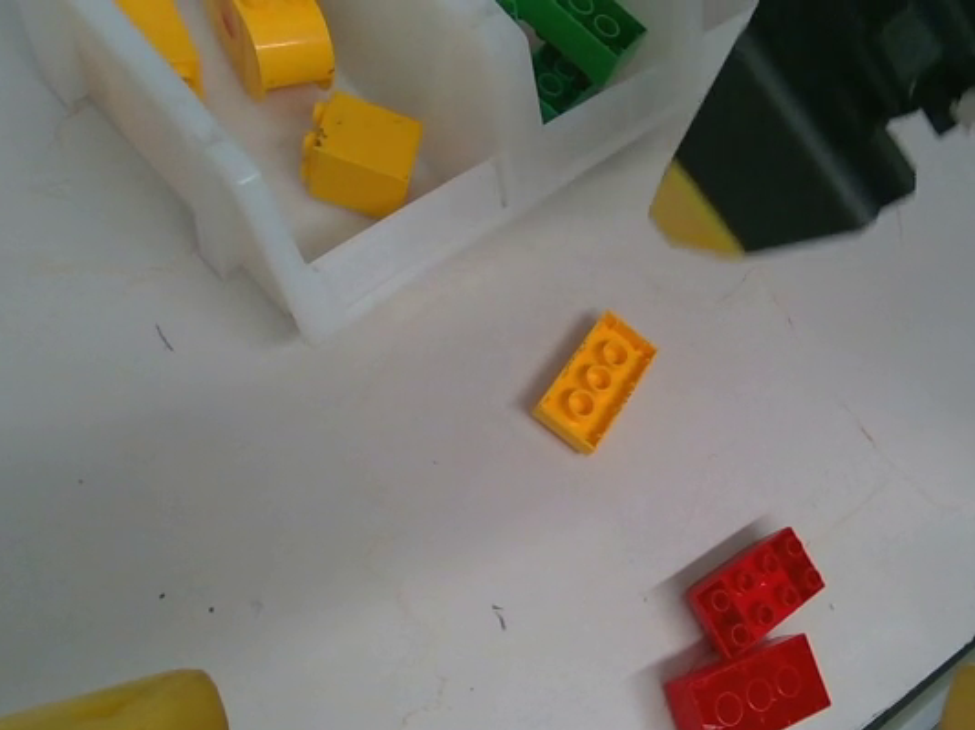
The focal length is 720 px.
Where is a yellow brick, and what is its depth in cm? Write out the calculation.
Location: (582, 403)
Edge pixels: (569, 364), (624, 403)
Size in the image = √((624 − 569)² + (403 − 364)²) = 67 px
Real size ≈ 3.0 cm
Depth = focal length × real size ÷ size in the image = 720 × 3.0 ÷ 67 = 32.2 cm
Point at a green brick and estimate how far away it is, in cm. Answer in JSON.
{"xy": [595, 35], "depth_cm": 33.6}
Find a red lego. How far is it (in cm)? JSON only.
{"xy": [738, 703], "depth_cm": 28.6}
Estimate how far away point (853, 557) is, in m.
0.359
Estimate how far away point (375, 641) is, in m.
0.263
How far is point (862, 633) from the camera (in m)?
0.348
